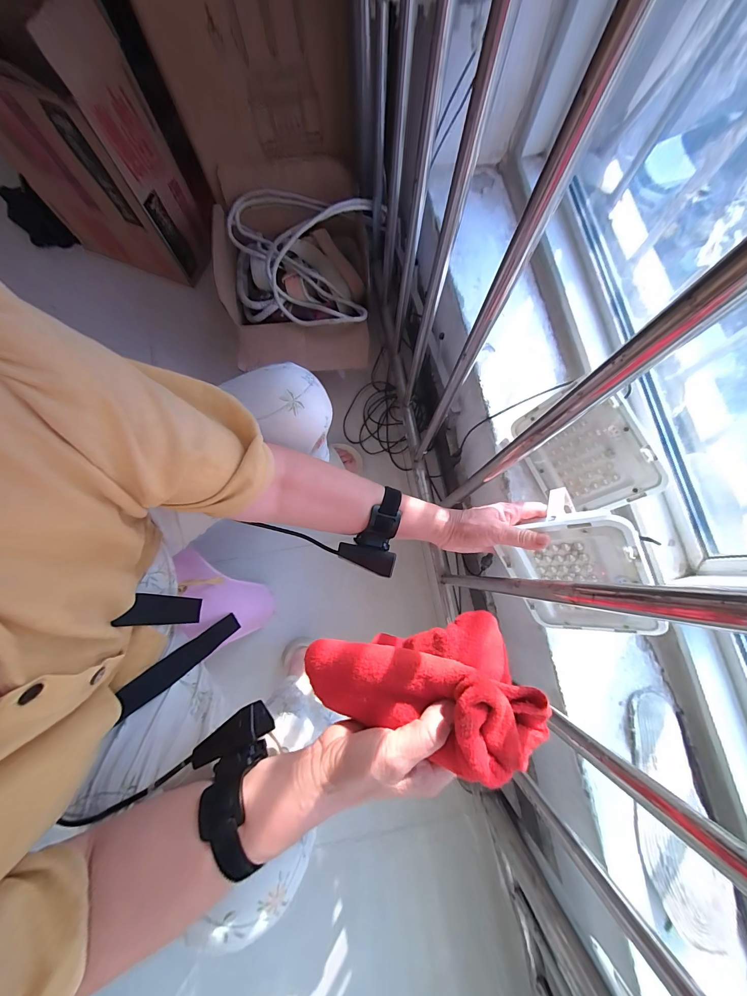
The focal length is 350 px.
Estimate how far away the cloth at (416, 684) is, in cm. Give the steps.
Edge pixels: (307, 646), (528, 763)
Actual size ≈ 19.6 cm
Size in the image = √((528 - 307)² + (763 - 646)²) = 250 px
Depth = focal length · actual size / size in the image = 350 · 19.6 / 250 = 27.4 cm
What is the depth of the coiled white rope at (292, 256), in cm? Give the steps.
Edge pixels: (226, 214), (371, 214)
Actual size ≈ 32.0 cm
Size in the image = 371 - 226 = 145 px
Depth = focal length · actual size / size in the image = 350 · 32.0 / 145 = 77.2 cm
